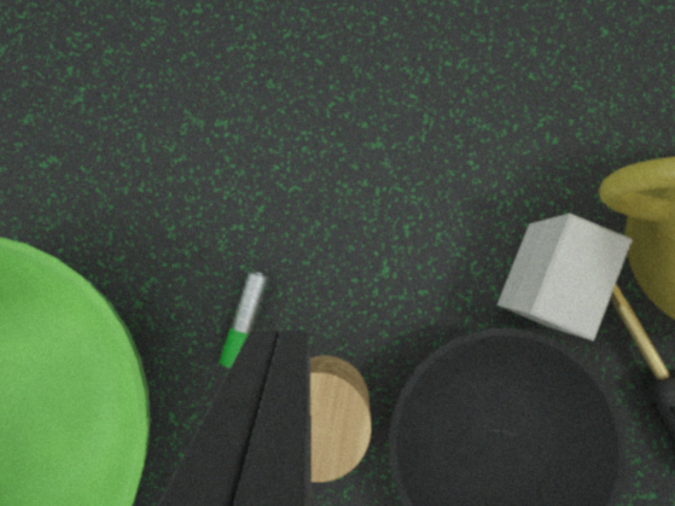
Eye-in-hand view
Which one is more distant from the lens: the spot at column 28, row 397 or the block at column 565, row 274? spot at column 28, row 397
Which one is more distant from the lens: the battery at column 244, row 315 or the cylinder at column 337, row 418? battery
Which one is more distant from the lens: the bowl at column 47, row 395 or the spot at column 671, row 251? bowl at column 47, row 395
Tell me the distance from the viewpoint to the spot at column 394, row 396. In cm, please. 19.4
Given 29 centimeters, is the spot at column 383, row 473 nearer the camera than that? yes
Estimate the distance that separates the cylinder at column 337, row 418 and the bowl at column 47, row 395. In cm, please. 14.3
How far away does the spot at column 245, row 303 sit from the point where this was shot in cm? 19.0
